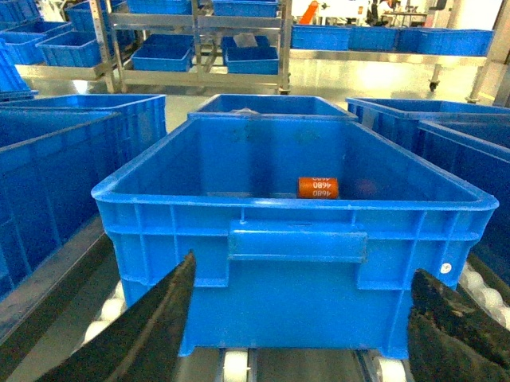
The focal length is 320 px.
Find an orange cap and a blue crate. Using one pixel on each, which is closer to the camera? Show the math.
Orange cap: pixel (311, 187), depth ≈ 62.6 cm
Blue crate: pixel (394, 118), depth ≈ 71.1 cm
Compare the depths: 62.6 < 71.1
Answer: orange cap
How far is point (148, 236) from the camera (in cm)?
25.0
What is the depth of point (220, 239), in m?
0.248
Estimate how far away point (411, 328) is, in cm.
9.8
